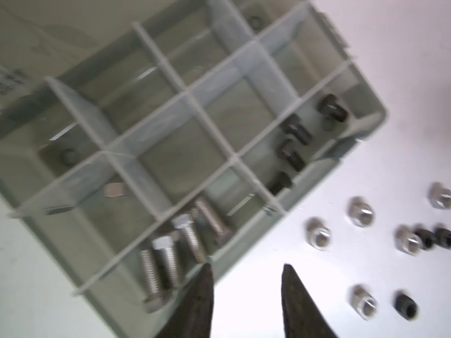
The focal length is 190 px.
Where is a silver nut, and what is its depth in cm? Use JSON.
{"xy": [440, 195], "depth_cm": 23.5}
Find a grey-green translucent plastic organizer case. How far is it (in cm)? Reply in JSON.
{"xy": [168, 112], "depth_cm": 15.6}
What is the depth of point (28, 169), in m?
0.166
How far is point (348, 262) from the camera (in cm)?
22.1
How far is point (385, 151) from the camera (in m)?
0.237
